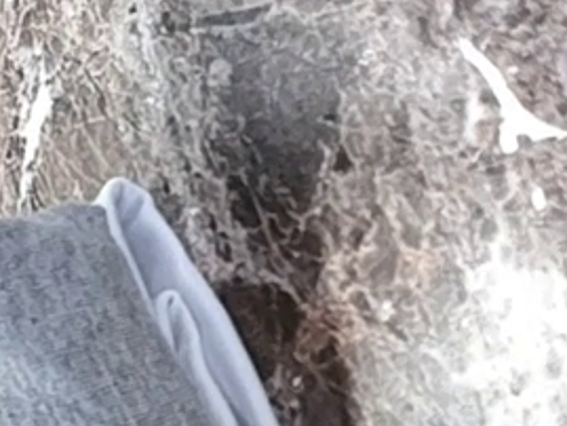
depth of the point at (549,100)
Maybe 7.9 cm.

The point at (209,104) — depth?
Close to 11.7 cm.

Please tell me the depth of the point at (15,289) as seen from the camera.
Around 10.3 cm.

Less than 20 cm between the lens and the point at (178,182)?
yes

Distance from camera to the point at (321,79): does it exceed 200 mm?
no

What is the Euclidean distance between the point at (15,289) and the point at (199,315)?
About 2.9 cm.

